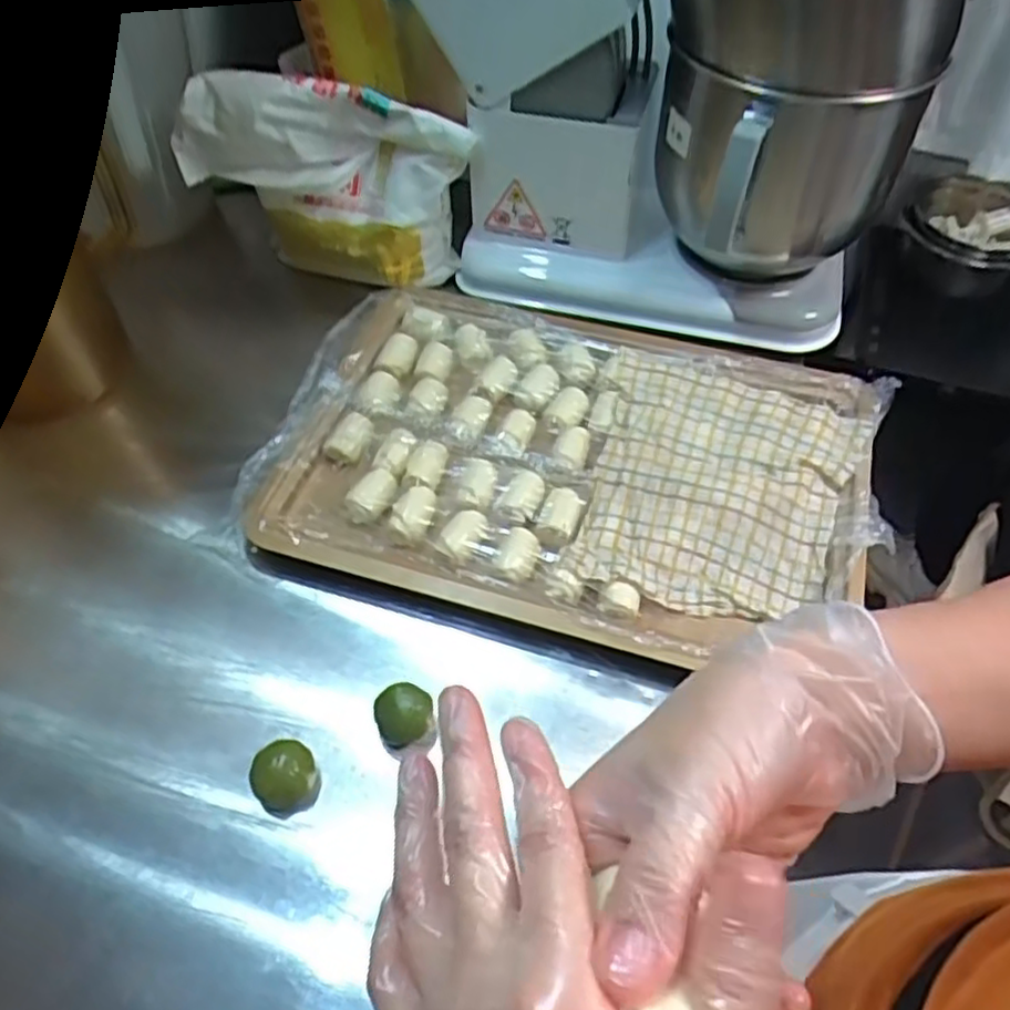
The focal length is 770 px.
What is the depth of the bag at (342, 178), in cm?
77.8
